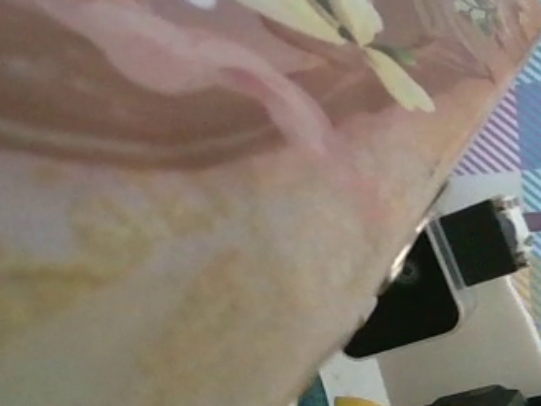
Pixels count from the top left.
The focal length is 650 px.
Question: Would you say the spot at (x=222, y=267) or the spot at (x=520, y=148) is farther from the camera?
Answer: The spot at (x=520, y=148)

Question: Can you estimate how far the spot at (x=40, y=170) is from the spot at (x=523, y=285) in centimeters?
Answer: Roughly 67.6cm

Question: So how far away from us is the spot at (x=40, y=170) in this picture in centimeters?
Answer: Roughly 5.1cm

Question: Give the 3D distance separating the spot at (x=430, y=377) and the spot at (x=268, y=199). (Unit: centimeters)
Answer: Roughly 15.0cm

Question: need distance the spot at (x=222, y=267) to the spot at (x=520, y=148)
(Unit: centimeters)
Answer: Roughly 65.8cm

